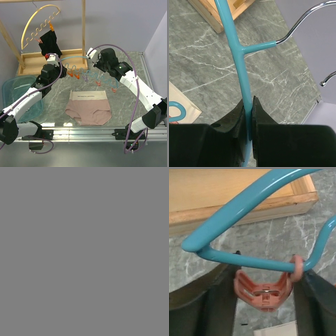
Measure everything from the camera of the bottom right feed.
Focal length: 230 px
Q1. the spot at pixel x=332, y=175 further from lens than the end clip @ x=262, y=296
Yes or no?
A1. Yes

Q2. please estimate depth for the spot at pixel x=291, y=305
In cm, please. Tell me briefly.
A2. From the lens, the spot at pixel x=291, y=305 is about 37.1 centimeters away.

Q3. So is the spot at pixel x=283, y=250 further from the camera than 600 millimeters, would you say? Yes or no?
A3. No

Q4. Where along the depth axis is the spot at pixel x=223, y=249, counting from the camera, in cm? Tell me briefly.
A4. The spot at pixel x=223, y=249 has a depth from the camera of 37.2 centimeters.

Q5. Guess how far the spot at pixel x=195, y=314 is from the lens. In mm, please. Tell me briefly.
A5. From the lens, the spot at pixel x=195, y=314 is about 70 millimeters away.

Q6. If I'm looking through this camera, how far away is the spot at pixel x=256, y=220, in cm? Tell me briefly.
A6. The spot at pixel x=256, y=220 appears at a camera distance of 39.3 centimeters.

